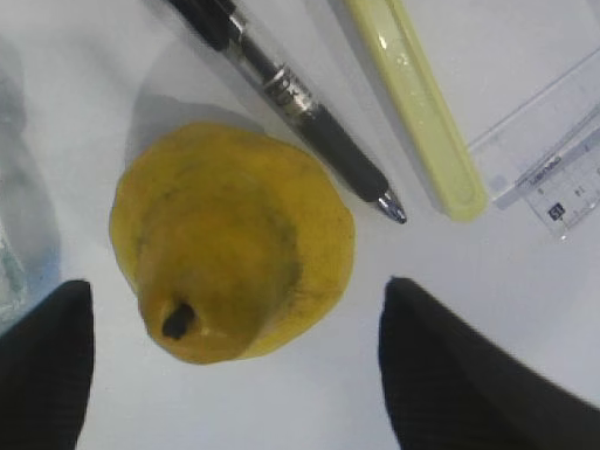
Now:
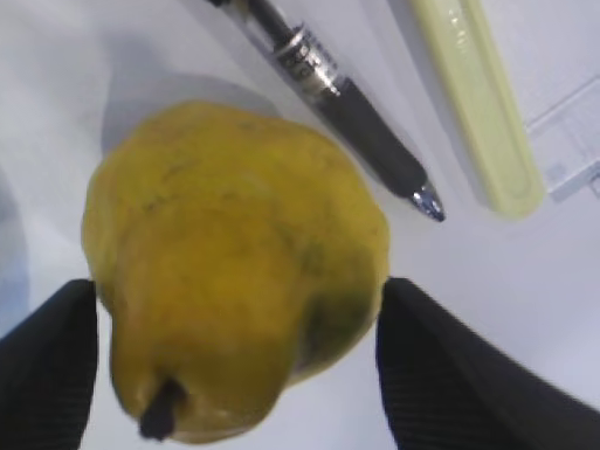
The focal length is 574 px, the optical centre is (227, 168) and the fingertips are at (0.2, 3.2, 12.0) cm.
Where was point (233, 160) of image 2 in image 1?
[230, 162]
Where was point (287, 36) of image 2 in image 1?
[272, 73]
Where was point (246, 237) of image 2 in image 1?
[239, 214]
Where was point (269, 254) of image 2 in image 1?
[256, 226]
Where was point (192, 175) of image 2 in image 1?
[199, 173]
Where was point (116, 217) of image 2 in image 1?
[140, 203]
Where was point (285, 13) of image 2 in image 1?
[271, 55]
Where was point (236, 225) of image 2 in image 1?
[232, 206]
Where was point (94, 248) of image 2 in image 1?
[122, 229]
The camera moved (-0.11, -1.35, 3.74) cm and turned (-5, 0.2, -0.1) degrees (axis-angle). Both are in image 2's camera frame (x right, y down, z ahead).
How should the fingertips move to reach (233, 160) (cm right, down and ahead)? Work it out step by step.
Match in image 1: (230, 162)
Lens distortion: small
Corrected for the turn = (230, 162) rotated by (5, -0.2, 0.1) degrees = (228, 112)
Shift in y = 112 − 160 = -48 px
Pixels from centre = 112 − 168 = -56 px
Depth = (focal length × move down − pixels from centre × move ahead) / shift = (574 × (-1.35) − (-56) × 3.74) / (-48) = (-774.9 − (-209.44)) / (-48) = -565.46 / (-48) = 11.8 cm
Right of the camera = (x − centre x) × depth / focal length = (233 − 227) × 11.8 / 574 = 0.1 cm
Down from the camera = (y − centre y) × depth / focal length = (160 − 168) × 11.8 / 574 = -0.2 cm
Offset = (right, down, depth) − fingertips = (0.1, -0.2, 11.8) − (0.2, 3.2, 12.0) = (-0.1, -3.4, -0.2) cm
If I closed now, would that point be between the fingertips? no
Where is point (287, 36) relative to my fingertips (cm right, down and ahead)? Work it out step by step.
Match in image 1: (272, 73)
Lens distortion: small
Corrected for the turn = (272, 73) rotated by (5, -0.2, 0.1) degrees = (271, 21)
Shift in x = 271 − 287 = -16 px
Pixels from centre = 271 − 227 = 44 px
Depth = (focal length × move right − pixels from centre × move ahead) / shift = (574 × (-0.11) − 44 × 3.74) / (-16) = (-63.14 − 164.56) / (-16) = -227.7 / (-16) = 14.2 cm
Right of the camera = (x − centre x) × depth / focal length = (287 − 227) × 14.2 / 574 = 1.5 cm
Down from the camera = (y − centre y) × depth / focal length = (36 − 168) × 14.2 / 574 = -3.3 cm
Offset = (right, down, depth) − fingertips = (1.5, -3.3, 14.2) − (0.2, 3.2, 12.0) = (1.3, -6.5, 2.2) cm
If I closed now, would that point be between the fingertips? no
